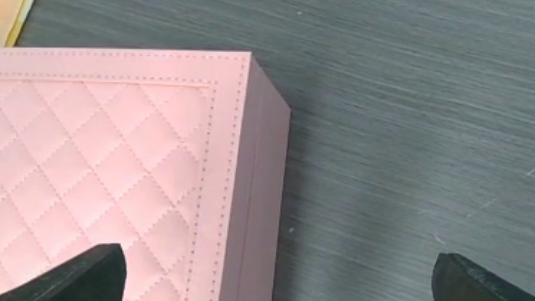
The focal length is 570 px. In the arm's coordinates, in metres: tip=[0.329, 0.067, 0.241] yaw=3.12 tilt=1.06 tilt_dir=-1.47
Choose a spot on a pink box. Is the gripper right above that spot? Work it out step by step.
Pink box: pixel (19, 157)
Spot straight below the gripper: (352, 282)
Error right in the picture ≈ -0.173 m
Error up in the picture ≈ 0.064 m
Picture right, in the arm's axes = (cos(yaw), sin(yaw)) = (cos(3.12), sin(3.12)) = (-1.000, 0.022)
Picture up, in the arm's axes = (-sin(yaw), cos(yaw)) = (-0.022, -1.000)
Move = error right * picture right + error up * picture up = -0.173 * (-1.000, 0.022) + 0.064 * (-0.022, -1.000) = (0.172, -0.068) m
Target = tip + move = (0.329, 0.067) + (0.172, -0.068) = (0.501, -0.001) m
Length of the move = sqrt(0.172^2 + (-0.068)^2) = 0.185 m
Lined up (within 0.02 m)? 0.185 >= 0.02, so no
